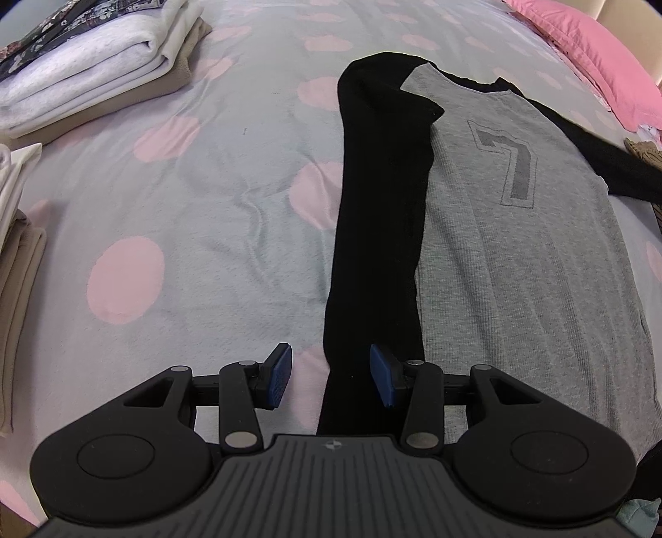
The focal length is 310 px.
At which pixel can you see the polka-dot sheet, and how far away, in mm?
(186, 207), 225 mm

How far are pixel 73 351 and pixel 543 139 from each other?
0.576 m

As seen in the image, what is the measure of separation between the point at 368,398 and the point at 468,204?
0.188 metres

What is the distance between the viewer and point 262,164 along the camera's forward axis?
0.813ft

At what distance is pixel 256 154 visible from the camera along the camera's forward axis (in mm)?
253

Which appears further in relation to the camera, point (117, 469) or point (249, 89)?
point (249, 89)

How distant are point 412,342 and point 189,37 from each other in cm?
45.0

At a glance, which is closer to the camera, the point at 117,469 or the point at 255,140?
the point at 117,469

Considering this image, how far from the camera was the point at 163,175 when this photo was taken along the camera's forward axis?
23.6 centimetres

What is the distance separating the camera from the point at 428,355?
0.197m

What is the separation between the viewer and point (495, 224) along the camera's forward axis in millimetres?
247

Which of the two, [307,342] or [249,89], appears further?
[249,89]

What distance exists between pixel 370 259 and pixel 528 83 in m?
0.537

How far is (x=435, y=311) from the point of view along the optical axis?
0.211 m

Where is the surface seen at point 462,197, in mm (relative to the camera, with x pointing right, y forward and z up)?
(116, 254, 71)

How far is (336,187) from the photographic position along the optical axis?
9.62 inches

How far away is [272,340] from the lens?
0.193 meters

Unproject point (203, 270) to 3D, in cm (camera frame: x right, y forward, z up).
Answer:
(-9.2, 20.6, 0.4)

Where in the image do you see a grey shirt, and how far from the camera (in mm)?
(517,232), 246 mm
